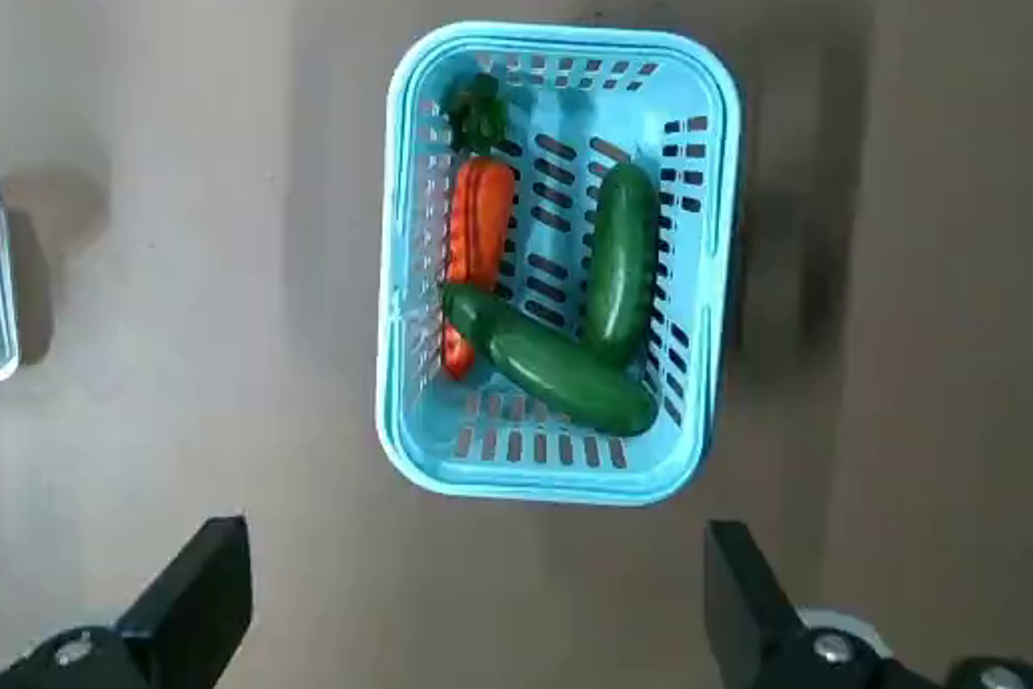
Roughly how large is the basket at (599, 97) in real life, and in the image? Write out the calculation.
Real size ≈ 27.1 cm
Edges: (543, 499), (568, 27)
Size in the image = √((568 − 543)² + (499 − 27)²) = 473 px
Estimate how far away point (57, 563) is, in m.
0.634
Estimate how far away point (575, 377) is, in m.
0.520
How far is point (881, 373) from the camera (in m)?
0.607
